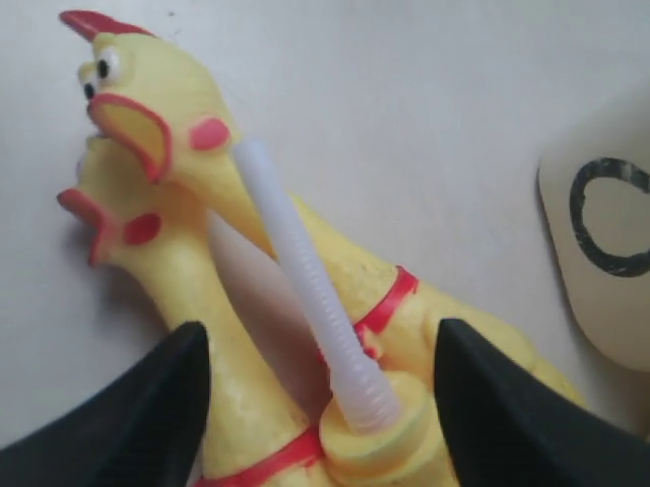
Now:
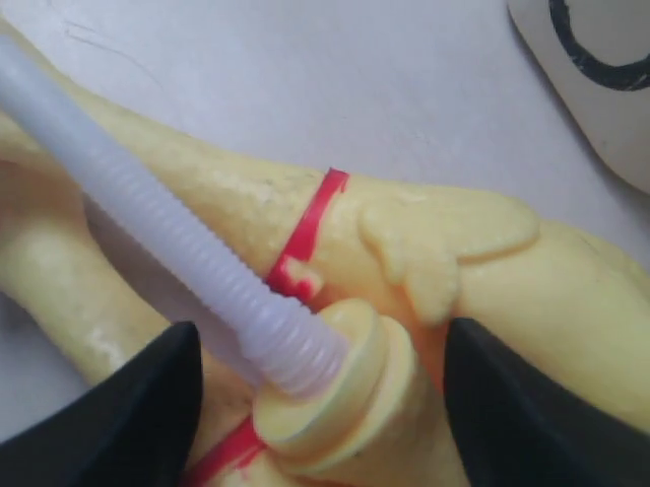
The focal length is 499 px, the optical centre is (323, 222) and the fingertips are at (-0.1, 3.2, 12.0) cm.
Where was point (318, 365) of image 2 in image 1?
[381, 414]
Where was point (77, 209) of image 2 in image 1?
[207, 232]
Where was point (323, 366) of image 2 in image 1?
[383, 415]
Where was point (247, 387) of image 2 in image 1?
[298, 406]
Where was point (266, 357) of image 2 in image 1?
[348, 396]
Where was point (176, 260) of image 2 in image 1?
[314, 314]
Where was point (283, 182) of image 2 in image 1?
[373, 270]
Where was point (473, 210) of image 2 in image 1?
[498, 336]
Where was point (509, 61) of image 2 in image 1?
[527, 217]
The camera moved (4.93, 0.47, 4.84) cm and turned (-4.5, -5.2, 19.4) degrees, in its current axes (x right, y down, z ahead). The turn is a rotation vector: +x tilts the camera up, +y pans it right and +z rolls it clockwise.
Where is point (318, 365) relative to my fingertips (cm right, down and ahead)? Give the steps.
Match in image 1: (381, 414)
Lens distortion: small
With the camera's turn undone = (381, 414) rotated by (4.5, 5.2, -19.4) degrees = (479, 337)
Parallax in x = 479 - 318 = 161 px
Pixels from centre = 479 - 323 = 156 px
Depth = (focal length * move right - pixels from centre * move ahead) / parallax = (499 * 4.93 - 156 * 4.84) / 161 = (2460.07 - 755.04) / 161 = 1705.03 / 161 = 10.6 cm
Right of the camera = (x - centre x) * depth / focal length = (318 - 323) * 10.6 / 499 = -0.1 cm
Down from the camera = (y - centre y) * depth / focal length = (365 - 222) * 10.6 / 499 = 3.0 cm
Offset = (right, down, depth) - fingertips = (-0.1, 3.0, 10.6) - (-0.1, 3.2, 12.0) = (0.0, -0.2, -1.4) cm
Is that point where the fingertips would close? yes
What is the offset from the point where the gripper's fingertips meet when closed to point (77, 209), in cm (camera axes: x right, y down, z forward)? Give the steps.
Match in image 1: (207, 232)
Lens distortion: small
With the camera's turn undone = (207, 232) rotated by (4.5, 5.2, -19.4) degrees = (256, 223)
Parallax in x = 256 - 77 = 179 px
Pixels from centre = 256 - 323 = -67 px
Depth = (focal length * move right - pixels from centre * move ahead) / parallax = (499 * 4.93 - (-67) * 4.84) / 179 = (2460.07 - (-324.28)) / 179 = 2784.35 / 179 = 15.6 cm
Right of the camera = (x - centre x) * depth / focal length = (77 - 323) * 15.6 / 499 = -7.7 cm
Down from the camera = (y - centre y) * depth / focal length = (209 - 222) * 15.6 / 499 = -0.4 cm
Offset = (right, down, depth) - fingertips = (-7.7, -0.4, 15.6) - (-0.1, 3.2, 12.0) = (-7.6, -3.6, 3.6) cm
Is that point where the fingertips would close? no
